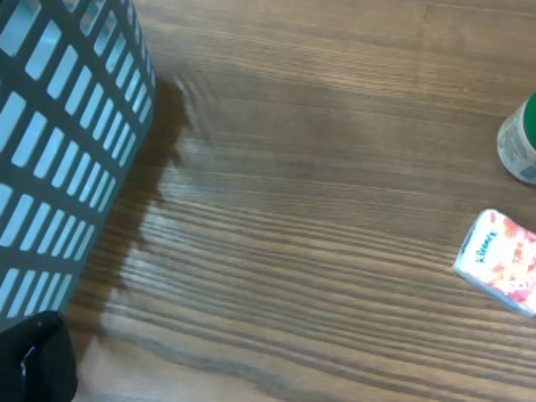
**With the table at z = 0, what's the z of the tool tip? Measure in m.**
around 0.322m

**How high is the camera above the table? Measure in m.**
around 0.423m

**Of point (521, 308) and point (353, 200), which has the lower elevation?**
point (353, 200)

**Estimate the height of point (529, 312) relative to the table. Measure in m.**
around 0.020m

